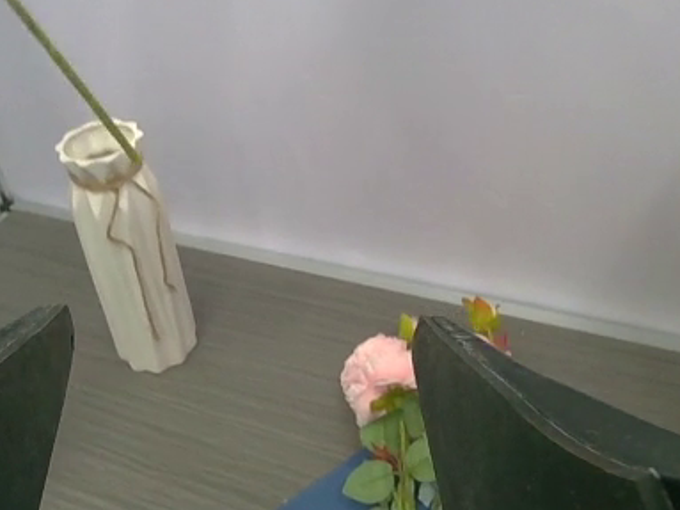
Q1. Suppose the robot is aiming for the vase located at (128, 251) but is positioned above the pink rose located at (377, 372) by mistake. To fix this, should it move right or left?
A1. Left

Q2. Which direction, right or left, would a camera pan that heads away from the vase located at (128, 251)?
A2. Right

